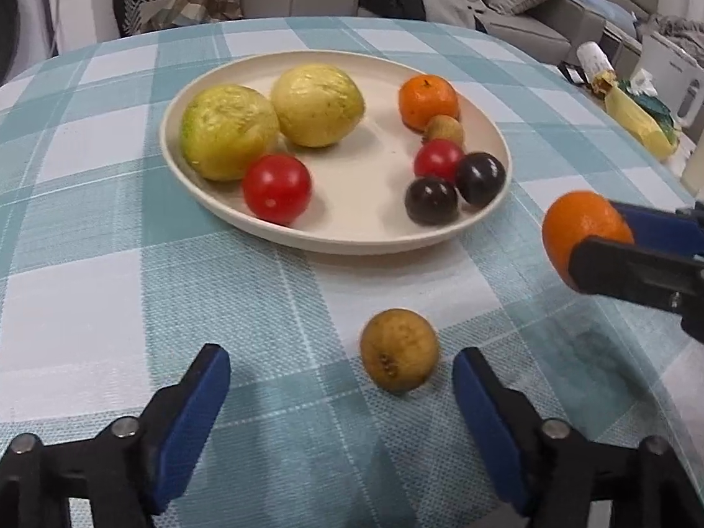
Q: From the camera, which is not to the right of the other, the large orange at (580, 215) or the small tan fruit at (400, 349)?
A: the small tan fruit
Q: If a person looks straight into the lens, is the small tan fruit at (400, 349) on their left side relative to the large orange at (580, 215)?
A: no
